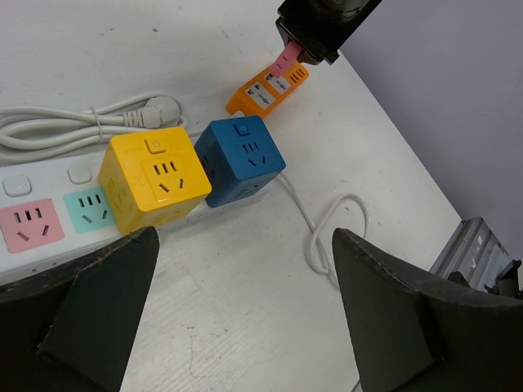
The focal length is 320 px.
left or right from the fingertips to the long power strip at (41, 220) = left
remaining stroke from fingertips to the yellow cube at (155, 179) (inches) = 2.7
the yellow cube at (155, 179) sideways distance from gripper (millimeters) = 64 to the left
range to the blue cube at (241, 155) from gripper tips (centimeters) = 13.4
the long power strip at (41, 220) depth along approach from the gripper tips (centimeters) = 4.9
